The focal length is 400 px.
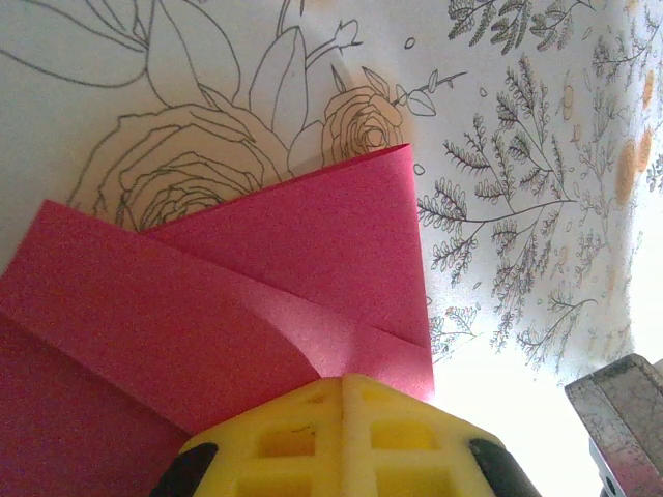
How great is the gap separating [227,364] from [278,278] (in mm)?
18

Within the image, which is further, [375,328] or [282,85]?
[375,328]

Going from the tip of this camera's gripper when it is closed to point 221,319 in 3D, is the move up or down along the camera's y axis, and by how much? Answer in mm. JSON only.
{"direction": "up", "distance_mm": 22}

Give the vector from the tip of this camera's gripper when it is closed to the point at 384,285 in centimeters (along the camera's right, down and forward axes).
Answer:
(1.0, -2.6, 0.2)

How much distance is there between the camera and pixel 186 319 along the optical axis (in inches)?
2.57

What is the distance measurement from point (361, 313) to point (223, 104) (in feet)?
0.17

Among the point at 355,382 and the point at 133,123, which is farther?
the point at 355,382

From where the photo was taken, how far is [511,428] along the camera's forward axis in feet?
0.57

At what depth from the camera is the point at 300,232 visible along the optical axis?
0.08m

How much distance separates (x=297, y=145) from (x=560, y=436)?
0.772 ft

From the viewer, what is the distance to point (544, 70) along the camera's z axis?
145mm

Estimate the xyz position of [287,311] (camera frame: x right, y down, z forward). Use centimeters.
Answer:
(-0.9, 1.2, 7.8)

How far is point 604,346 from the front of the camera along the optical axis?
0.26m

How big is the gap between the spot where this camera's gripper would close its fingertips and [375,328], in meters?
0.02

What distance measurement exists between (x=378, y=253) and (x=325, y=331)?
22 millimetres

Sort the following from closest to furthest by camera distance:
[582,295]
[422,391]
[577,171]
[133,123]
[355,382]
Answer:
[133,123], [355,382], [422,391], [577,171], [582,295]

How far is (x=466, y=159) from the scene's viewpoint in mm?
119

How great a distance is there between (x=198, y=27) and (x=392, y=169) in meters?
0.05

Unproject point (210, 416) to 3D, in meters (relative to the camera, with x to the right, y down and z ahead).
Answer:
(-0.022, 0.030, 0.071)

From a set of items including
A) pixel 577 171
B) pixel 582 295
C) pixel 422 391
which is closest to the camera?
pixel 422 391

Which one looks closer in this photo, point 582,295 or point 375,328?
point 375,328

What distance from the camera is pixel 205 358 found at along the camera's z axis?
0.07 m

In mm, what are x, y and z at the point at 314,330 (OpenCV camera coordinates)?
(-4, 17, 84)

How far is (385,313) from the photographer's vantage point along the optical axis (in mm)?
98

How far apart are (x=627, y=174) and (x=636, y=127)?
0.03 metres

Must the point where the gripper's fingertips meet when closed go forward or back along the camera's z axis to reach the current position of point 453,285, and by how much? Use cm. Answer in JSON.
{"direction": "forward", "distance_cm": 3.0}

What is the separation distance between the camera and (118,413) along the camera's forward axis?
0.06 m
